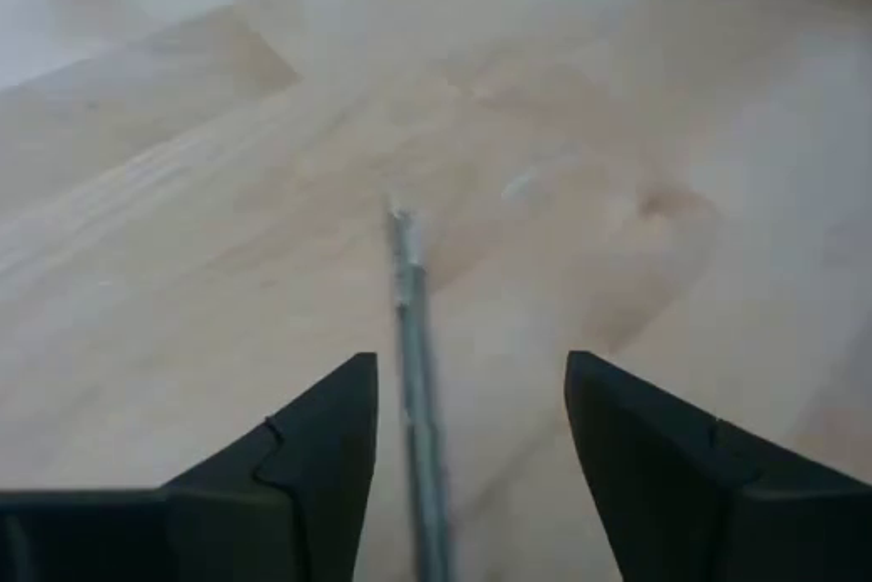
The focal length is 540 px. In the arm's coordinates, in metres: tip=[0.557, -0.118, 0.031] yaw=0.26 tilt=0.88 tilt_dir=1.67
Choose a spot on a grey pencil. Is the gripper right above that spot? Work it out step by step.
Grey pencil: pixel (413, 356)
Where the gripper would land: (440, 423)
Offset right in the image ≈ -0.007 m
Offset up in the image ≈ 0.017 m
Image right, in the arm's axes = (cos(yaw), sin(yaw)) = (cos(0.26), sin(0.26)) = (0.966, 0.257)
Image up, in the arm's axes = (-sin(yaw), cos(yaw)) = (-0.257, 0.966)
Move = offset right × image right + offset up × image up = -0.007 × (0.966, 0.257) + 0.017 × (-0.257, 0.966) = (-0.011, 0.015) m
Goal = tip + move = (0.557, -0.118) + (-0.011, 0.015) = (0.546, -0.103) m
Distance to move = √((-0.011)² + 0.015²) = 0.019 m
Lined up (within 0.02 m)? 0.019 < 0.02, so yes
